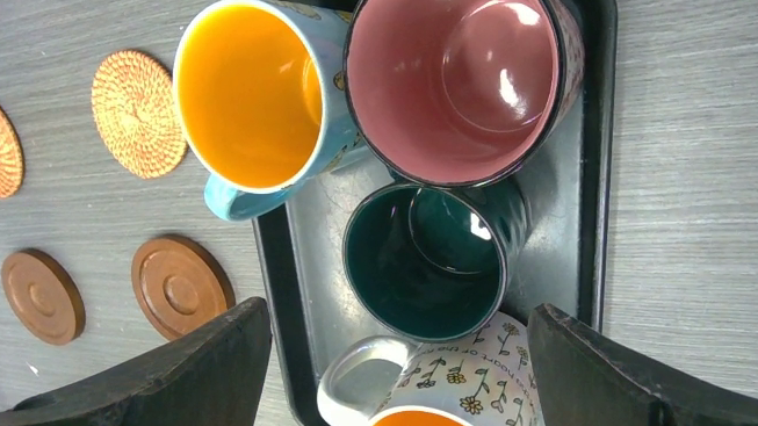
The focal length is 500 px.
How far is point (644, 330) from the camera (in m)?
0.312
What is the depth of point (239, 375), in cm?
12.1
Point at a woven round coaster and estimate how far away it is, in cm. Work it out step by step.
Location: (138, 127)
Edge pixels: (121, 52), (150, 177)
Size in the image = sqrt((150 - 121)**2 + (177 - 52)**2) = 128 px
Actual size ~ 9.8 cm
Distance = focal length * actual size / size in the image = 500 * 9.8 / 128 = 38.3 cm
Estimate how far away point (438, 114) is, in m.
0.283
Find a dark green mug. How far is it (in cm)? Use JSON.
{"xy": [433, 240], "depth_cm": 33.7}
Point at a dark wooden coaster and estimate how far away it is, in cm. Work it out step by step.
Location: (40, 289)
Edge pixels: (17, 252), (70, 341)
Size in the image = sqrt((70 - 17)**2 + (341 - 252)**2) = 104 px
Actual size ~ 10.7 cm
Distance = focal length * actual size / size in the image = 500 * 10.7 / 104 = 51.4 cm
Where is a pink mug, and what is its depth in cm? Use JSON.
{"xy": [463, 37], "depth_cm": 28.3}
